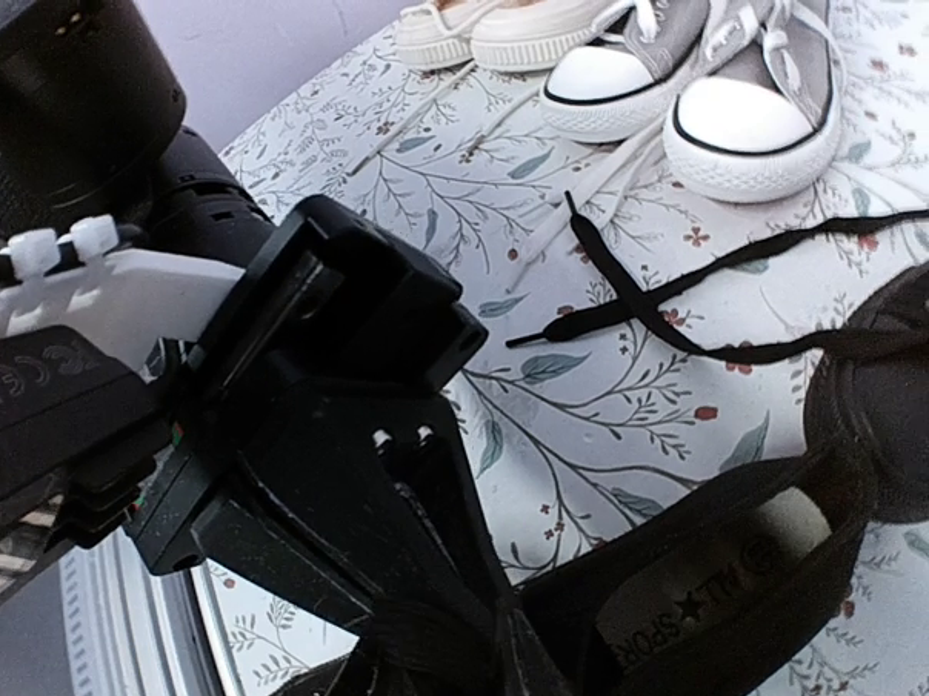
If this image were projected onto a see-through screen, is the shoe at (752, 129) on the left or right for viewers on the projector's side? Answer: right
If this photo were flipped upside down, would the shoe appear above the printed insole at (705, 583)? Answer: no
If the gripper's lateral error is its position minus the shoe's, with leftward positive in the camera view, is that error negative or positive? Answer: positive
